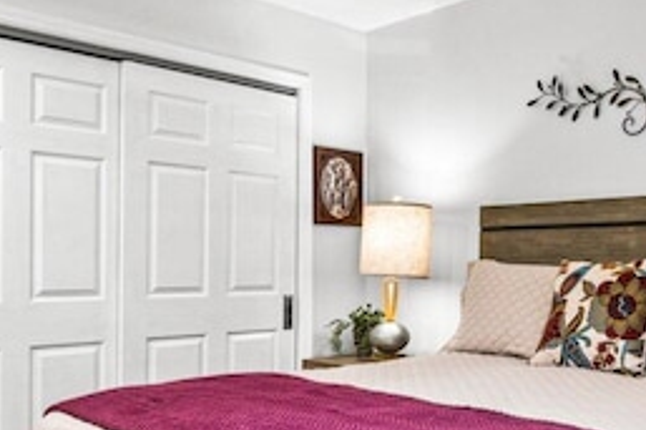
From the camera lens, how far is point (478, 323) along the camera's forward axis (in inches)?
123

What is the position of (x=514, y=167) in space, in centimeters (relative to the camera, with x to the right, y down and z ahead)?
(91, -22, 369)

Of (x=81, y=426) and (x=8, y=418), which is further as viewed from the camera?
(x=8, y=418)

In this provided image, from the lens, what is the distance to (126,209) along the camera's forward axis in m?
3.65

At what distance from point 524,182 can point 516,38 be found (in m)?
0.67

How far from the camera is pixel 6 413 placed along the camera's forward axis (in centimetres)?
330

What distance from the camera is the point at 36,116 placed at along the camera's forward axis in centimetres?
348

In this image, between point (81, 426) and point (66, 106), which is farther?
point (66, 106)

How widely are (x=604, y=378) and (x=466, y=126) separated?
6.10 ft

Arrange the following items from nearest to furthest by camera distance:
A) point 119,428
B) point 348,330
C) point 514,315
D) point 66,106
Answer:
point 119,428 < point 514,315 < point 66,106 < point 348,330

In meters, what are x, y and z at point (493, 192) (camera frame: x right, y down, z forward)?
(0.83, -0.11, 3.78)

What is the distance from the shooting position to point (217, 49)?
13.1 feet

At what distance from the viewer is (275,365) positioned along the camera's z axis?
4031 millimetres

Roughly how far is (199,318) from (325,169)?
1058 millimetres

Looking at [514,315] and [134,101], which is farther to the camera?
[134,101]

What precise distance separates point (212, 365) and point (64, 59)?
4.78 feet

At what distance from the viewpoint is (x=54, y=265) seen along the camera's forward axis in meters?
3.46

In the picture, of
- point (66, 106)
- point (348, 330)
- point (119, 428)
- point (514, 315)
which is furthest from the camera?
point (348, 330)

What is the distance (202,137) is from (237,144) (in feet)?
0.61

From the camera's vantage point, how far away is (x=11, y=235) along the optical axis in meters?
3.37

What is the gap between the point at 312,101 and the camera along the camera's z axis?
4306mm

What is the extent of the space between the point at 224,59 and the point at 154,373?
59.1 inches

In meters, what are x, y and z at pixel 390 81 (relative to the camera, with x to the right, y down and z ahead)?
(0.39, -0.70, 4.40)
